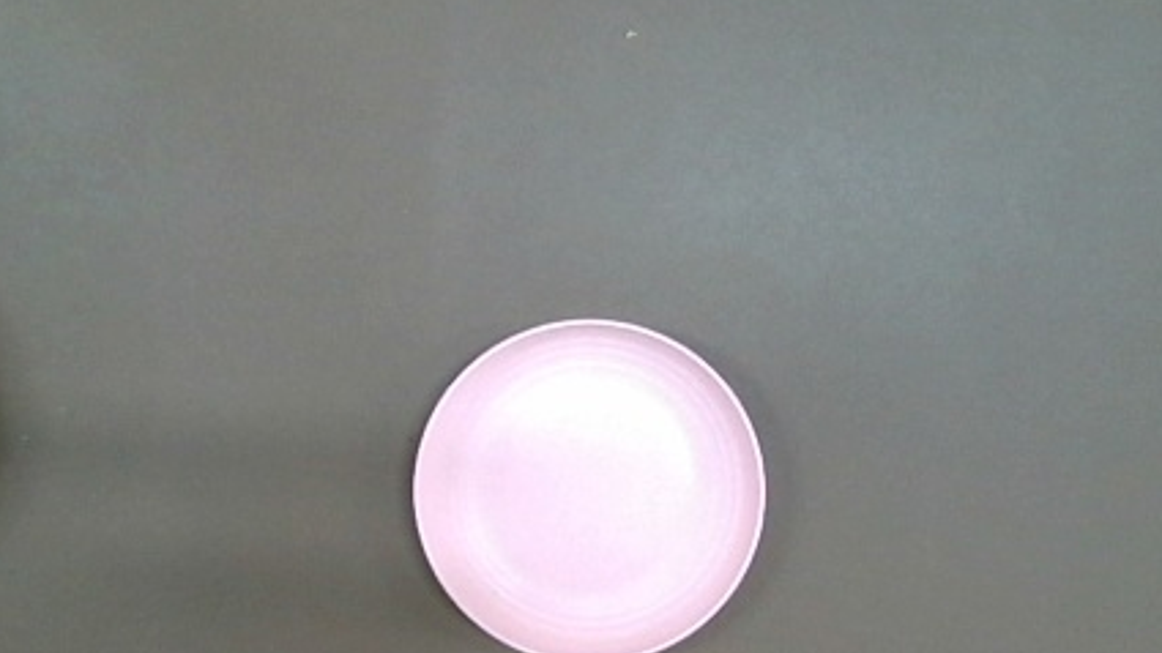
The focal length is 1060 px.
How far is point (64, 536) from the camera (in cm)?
63.2
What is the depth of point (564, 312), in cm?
60.3
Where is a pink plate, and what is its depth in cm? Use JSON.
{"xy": [586, 490], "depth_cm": 60.7}
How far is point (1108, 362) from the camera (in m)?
0.592
